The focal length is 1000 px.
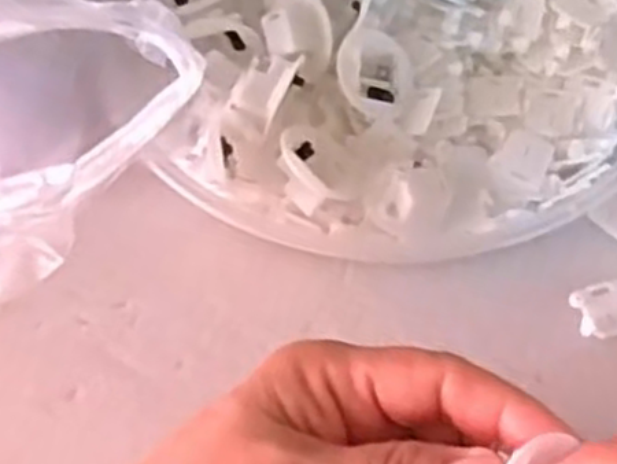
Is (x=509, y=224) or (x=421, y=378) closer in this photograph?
(x=421, y=378)

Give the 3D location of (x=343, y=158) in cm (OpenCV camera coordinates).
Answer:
(1.3, -2.6, 35.3)

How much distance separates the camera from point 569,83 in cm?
36.8

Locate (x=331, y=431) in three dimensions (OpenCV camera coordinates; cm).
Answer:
(0.6, 5.2, 26.6)

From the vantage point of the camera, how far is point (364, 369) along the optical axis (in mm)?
270

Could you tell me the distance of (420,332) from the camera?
34.9 cm

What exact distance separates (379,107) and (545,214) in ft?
0.233

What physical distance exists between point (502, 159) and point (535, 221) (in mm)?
32

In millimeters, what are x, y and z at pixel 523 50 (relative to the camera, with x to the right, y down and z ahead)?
(83, -70, 377)

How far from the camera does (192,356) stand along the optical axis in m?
0.353

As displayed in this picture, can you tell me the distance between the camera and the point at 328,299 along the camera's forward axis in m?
0.360

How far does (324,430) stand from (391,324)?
0.092 m

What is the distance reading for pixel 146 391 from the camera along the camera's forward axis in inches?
13.68

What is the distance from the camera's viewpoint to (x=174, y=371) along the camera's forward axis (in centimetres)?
35.1

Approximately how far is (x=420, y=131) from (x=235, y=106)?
2.59 inches

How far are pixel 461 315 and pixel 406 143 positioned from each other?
0.064 meters

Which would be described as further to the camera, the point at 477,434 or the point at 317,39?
the point at 317,39

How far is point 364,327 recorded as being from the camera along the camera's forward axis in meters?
0.353

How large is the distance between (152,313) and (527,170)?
0.142m

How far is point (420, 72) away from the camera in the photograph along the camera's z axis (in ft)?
1.200

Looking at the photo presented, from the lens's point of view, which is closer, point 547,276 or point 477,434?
point 477,434
